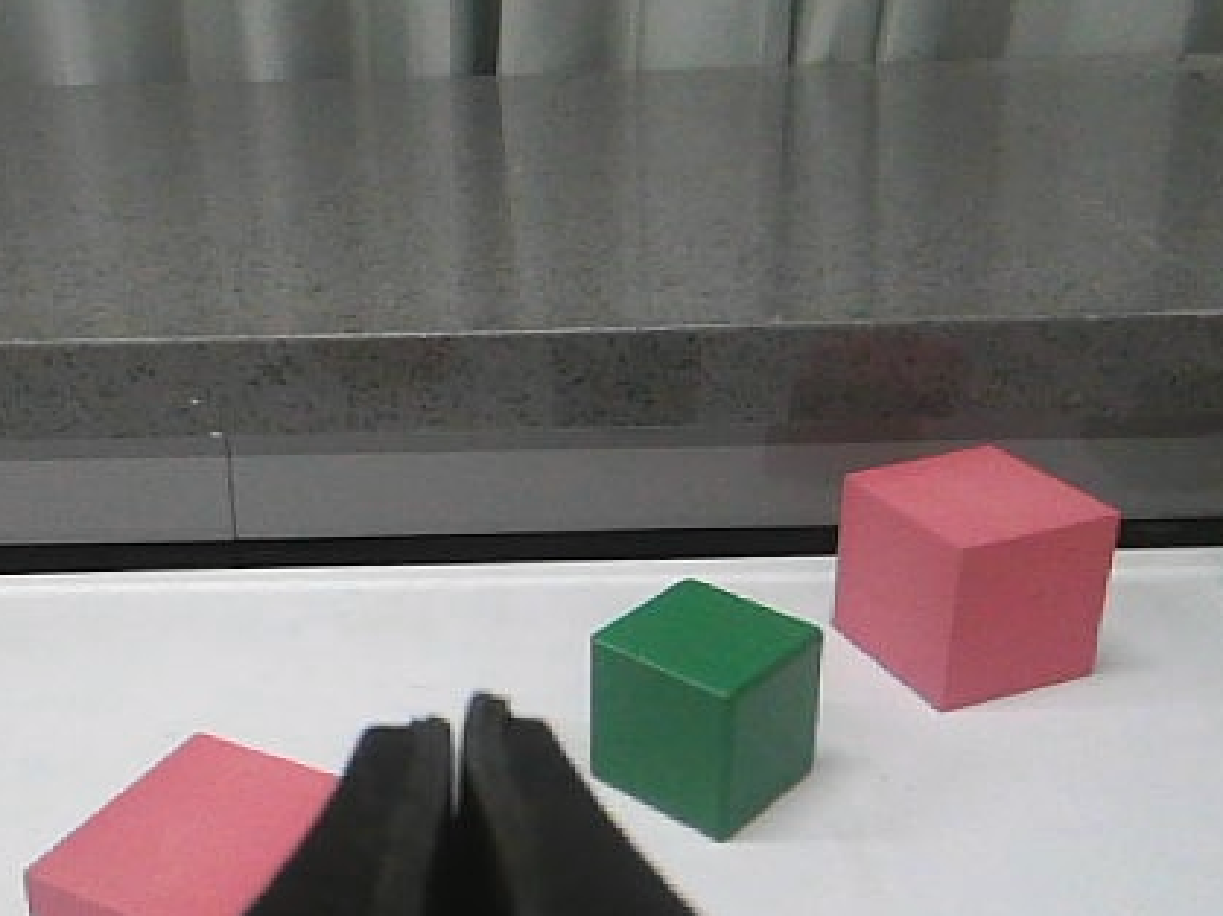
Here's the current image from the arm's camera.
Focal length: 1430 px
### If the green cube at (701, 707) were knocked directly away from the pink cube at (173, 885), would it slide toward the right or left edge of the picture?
right

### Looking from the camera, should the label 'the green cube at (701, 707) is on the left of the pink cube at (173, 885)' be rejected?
yes

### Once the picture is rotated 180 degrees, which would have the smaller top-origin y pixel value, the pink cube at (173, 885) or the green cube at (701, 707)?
the pink cube

